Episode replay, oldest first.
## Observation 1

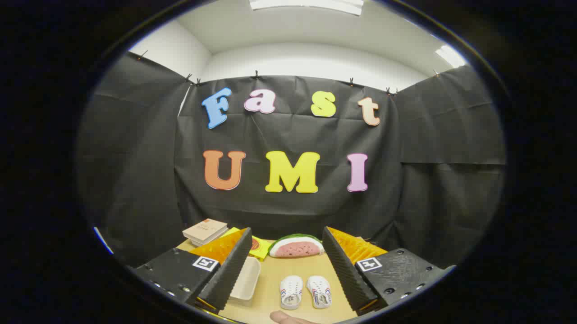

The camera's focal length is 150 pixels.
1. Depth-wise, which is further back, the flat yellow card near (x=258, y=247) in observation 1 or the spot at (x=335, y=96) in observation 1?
spot at (x=335, y=96) in observation 1
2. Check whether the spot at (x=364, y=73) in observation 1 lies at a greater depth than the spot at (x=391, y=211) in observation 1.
Yep
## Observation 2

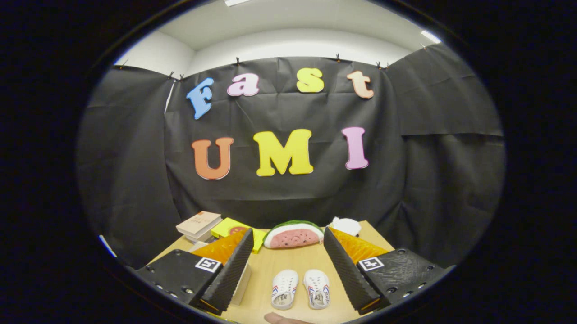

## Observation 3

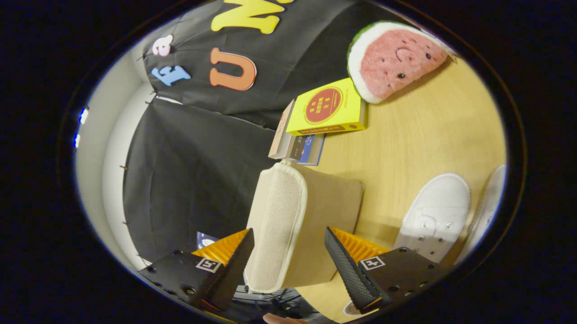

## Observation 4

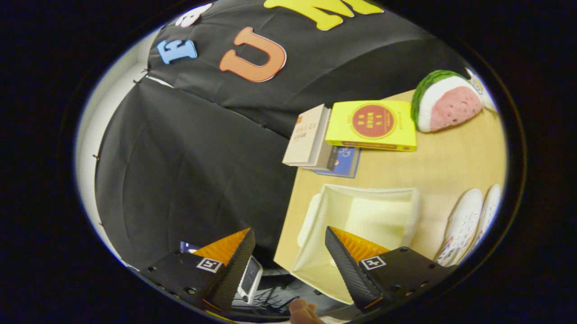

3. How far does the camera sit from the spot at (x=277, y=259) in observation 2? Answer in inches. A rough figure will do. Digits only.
20
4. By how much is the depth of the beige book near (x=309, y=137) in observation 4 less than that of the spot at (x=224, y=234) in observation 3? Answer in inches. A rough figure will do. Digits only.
13
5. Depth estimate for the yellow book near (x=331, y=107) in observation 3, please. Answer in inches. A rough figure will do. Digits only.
13
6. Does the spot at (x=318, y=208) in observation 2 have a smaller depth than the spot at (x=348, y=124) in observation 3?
Nope
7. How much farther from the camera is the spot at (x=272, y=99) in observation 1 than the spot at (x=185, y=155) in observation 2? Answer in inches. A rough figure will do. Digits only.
6
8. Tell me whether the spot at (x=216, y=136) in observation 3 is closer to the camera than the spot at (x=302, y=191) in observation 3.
Nope
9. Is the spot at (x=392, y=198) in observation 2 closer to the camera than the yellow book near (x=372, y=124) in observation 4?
Nope
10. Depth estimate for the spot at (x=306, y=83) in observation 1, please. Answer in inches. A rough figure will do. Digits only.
40
